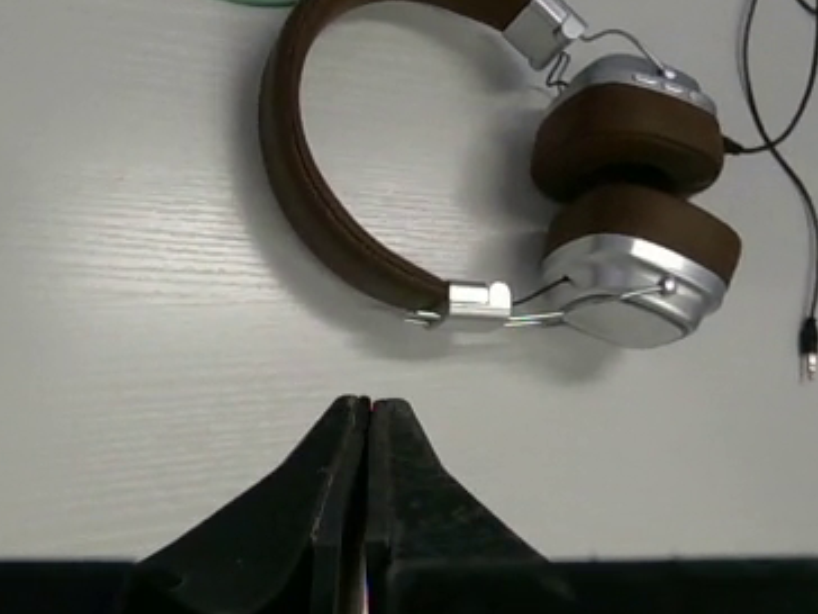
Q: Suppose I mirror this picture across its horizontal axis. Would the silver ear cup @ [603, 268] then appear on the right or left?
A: Right.
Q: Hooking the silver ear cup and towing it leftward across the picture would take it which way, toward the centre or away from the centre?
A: Toward the centre.
